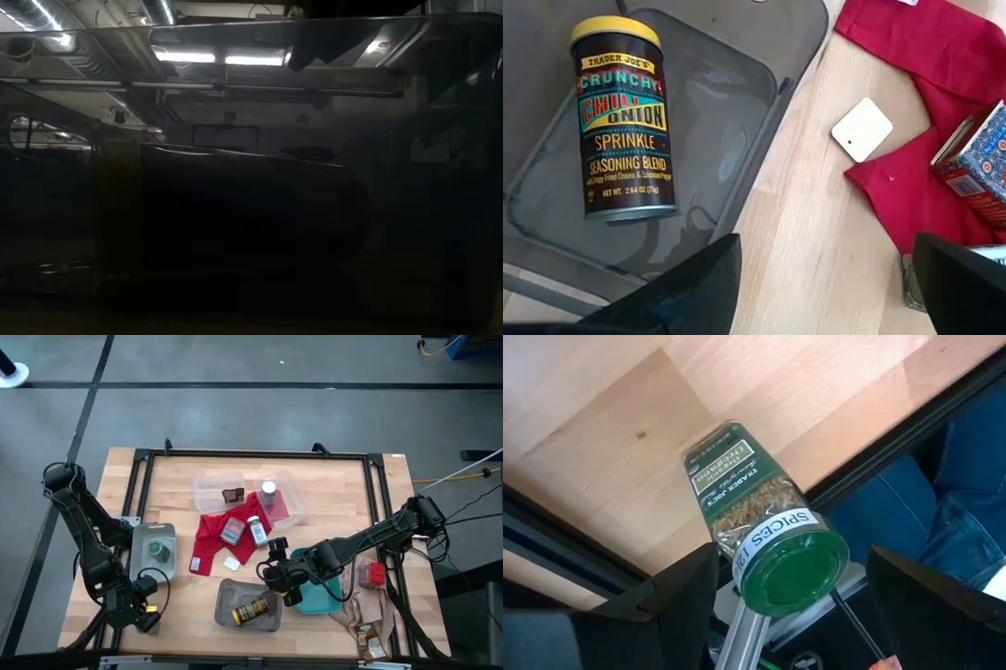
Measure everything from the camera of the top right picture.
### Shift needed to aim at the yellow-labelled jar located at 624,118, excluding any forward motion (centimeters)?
Left by 10.1 cm; up by 2.6 cm

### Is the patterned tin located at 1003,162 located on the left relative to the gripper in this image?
No

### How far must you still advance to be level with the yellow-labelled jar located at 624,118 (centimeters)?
9.2 cm

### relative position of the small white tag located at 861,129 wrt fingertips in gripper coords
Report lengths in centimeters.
Right by 4.3 cm; up by 0.2 cm; forward by 18.8 cm

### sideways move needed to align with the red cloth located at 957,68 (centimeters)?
Right by 13.1 cm

